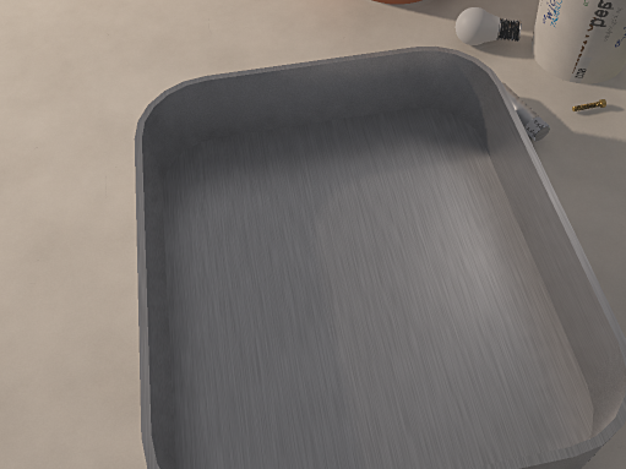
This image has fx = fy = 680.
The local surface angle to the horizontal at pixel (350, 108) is 90°.
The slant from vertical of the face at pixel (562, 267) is 0°.
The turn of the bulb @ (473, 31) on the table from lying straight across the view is 11°.
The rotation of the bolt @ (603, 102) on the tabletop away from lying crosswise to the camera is 13°.
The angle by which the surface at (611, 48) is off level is 86°.
